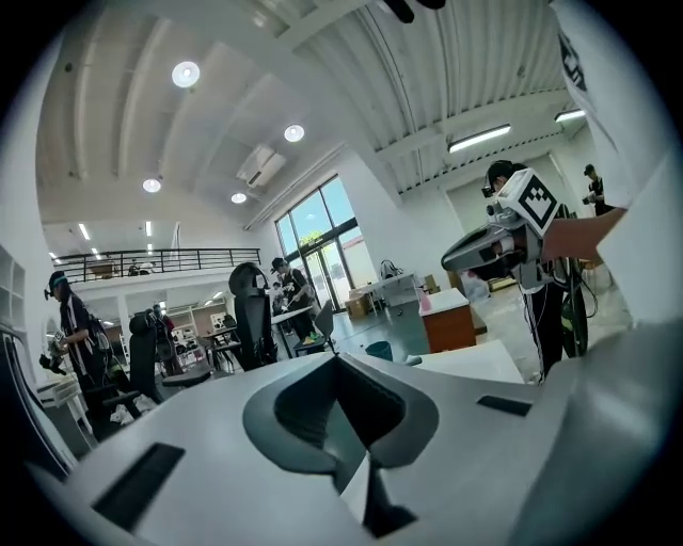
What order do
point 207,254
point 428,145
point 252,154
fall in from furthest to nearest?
point 207,254 → point 252,154 → point 428,145

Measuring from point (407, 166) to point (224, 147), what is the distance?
476.0 cm

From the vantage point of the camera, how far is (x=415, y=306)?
10.535ft

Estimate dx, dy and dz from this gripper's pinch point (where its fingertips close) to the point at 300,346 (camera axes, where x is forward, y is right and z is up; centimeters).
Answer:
(145.1, -40.4, -70.8)

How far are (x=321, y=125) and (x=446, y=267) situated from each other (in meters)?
5.155

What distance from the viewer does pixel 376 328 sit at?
2.718 m

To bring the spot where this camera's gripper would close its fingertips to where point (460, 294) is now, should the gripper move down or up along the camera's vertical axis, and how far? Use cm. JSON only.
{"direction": "down", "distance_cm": 14.6}

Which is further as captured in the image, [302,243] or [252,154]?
[302,243]

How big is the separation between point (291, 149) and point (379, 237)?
3671mm

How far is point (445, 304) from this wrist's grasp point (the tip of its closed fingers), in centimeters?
139.0

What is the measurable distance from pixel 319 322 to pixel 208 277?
15.945 ft

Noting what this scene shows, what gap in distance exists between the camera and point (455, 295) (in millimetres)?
1287

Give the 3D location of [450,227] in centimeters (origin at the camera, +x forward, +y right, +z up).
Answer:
(314.8, 255.0, 103.1)

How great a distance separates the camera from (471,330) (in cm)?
103.5

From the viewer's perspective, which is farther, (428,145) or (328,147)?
(328,147)

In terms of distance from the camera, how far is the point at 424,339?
177.7 cm

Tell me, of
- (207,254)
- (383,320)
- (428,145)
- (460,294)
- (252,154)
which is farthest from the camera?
(207,254)

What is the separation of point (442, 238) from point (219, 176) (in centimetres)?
675.0

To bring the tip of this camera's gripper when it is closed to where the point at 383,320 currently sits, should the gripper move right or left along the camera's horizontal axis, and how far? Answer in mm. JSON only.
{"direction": "right", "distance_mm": 894}

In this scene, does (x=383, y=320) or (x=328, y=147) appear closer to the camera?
(x=383, y=320)

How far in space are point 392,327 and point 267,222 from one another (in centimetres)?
597.5

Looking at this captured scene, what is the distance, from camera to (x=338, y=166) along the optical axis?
4.272 m

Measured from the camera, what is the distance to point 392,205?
12.209 feet

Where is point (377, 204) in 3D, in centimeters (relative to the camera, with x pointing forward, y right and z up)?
(388.6, 99.4, 177.4)

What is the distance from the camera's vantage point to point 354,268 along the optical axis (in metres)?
4.720

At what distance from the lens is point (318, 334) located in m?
1.744

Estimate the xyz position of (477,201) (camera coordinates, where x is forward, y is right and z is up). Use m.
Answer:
(2.847, 3.214, 1.669)
